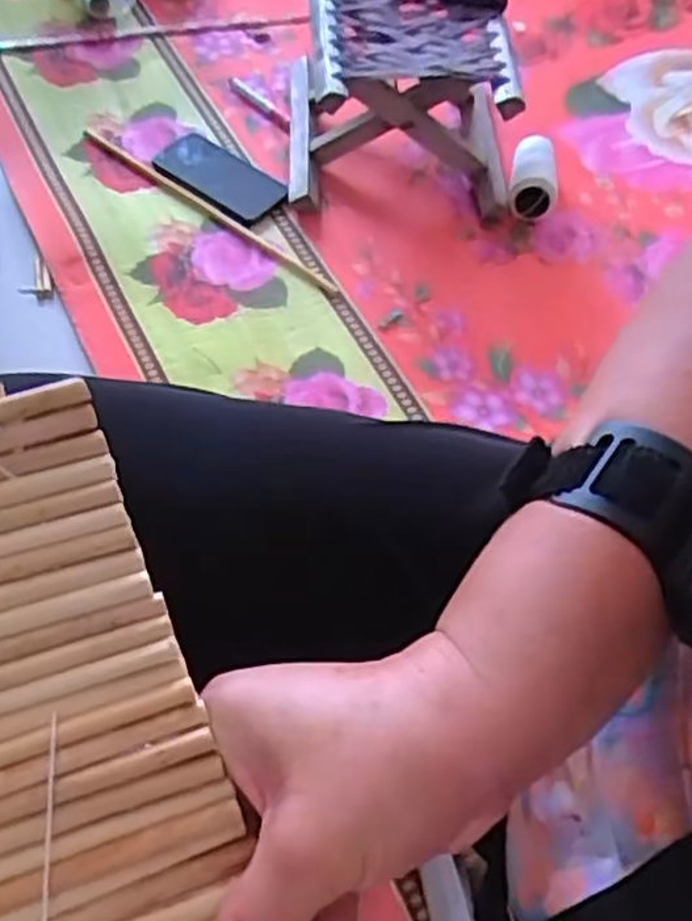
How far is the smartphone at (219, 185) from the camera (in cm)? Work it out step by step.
Edge pixels: (167, 146), (274, 212)
Physical size across the line of sight ≈ 14.6 cm
Apparent size = √((274 - 167)² + (212 - 146)²) = 126 px
Focal length ≈ 860 px
Distance from the camera = focal length × physical size / apparent size = 860 × 14.6 / 126 = 99.7 cm
